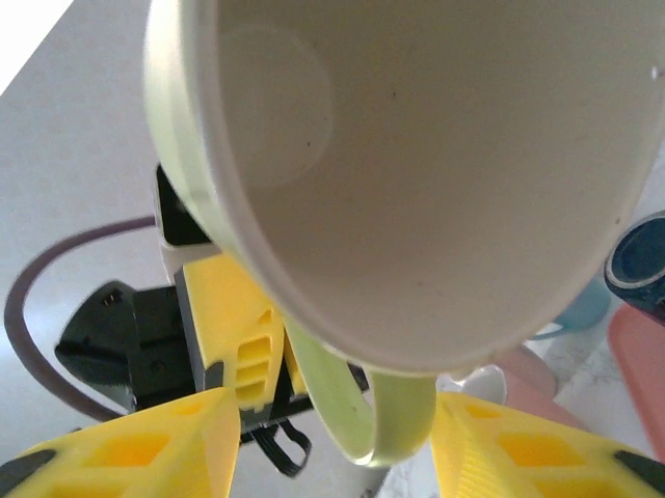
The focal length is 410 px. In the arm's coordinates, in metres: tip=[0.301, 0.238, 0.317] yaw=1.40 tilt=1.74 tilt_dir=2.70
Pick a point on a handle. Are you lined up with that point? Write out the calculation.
Handle: pixel (400, 415)
Where the gripper would land if lowered vertically: (351, 419)
Gap right in the picture ≈ 0.014 m
Gap up in the picture ≈ -0.020 m
Picture right, in the arm's axes = (cos(yaw), sin(yaw)) = (cos(1.40), sin(1.40)) = (0.170, 0.985)
Picture up, in the arm's axes = (-sin(yaw), cos(yaw)) = (-0.985, 0.170)
Move = gap right × picture right + gap up × picture up = 0.014 × (0.170, 0.985) + (-0.020) × (-0.985, 0.170) = (0.022, 0.010) m
Goal = tip + move = (0.301, 0.238) + (0.022, 0.010) = (0.323, 0.248) m
Distance to move = √(0.022² + 0.010²) = 0.024 m
Lined up (within 0.02 m)? 0.024 ≥ 0.02, so no
